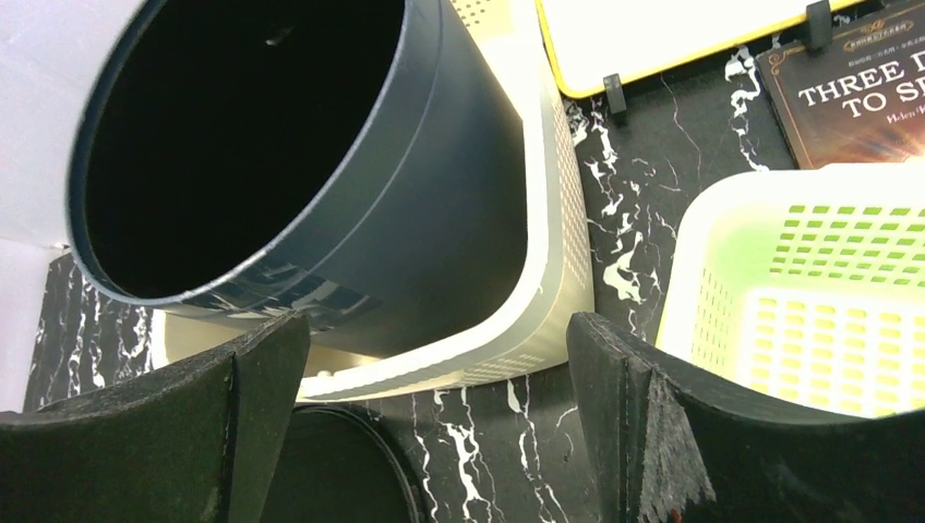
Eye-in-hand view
can u tell if the book located at (862, 98) is left or right of gripper
1: left
2: right

2

Does the TCP fall short of the book located at (862, 98) after 50cm along its heading?
1: Yes
2: No

2

